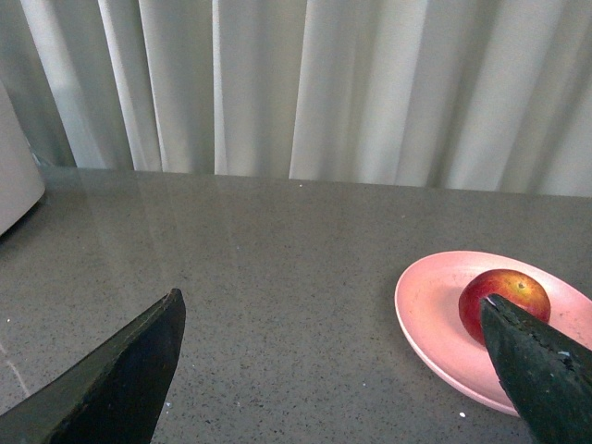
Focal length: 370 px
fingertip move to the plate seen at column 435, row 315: Right 15.0 cm / down 22.6 cm / forward 23.3 cm.
